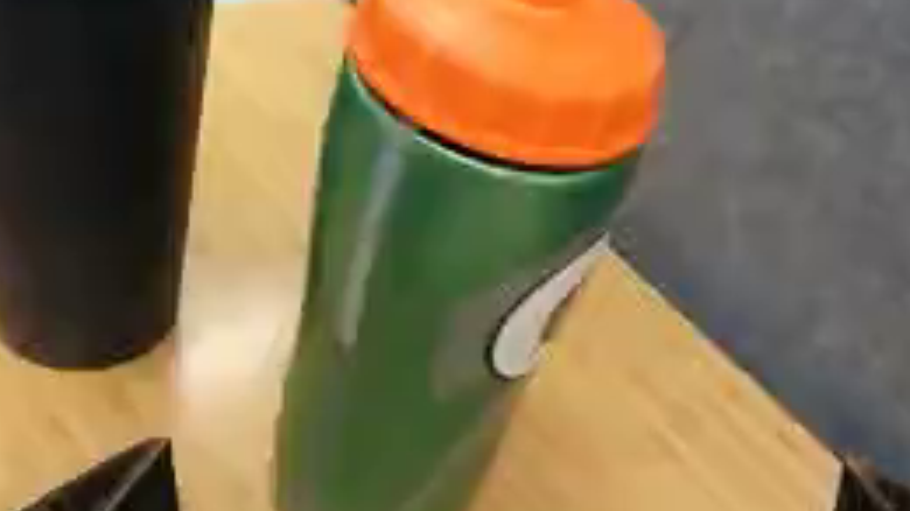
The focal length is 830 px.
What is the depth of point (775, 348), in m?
0.43
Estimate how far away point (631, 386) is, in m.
0.40
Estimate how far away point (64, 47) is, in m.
0.22
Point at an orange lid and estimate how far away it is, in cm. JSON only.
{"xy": [505, 43], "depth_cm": 16.5}
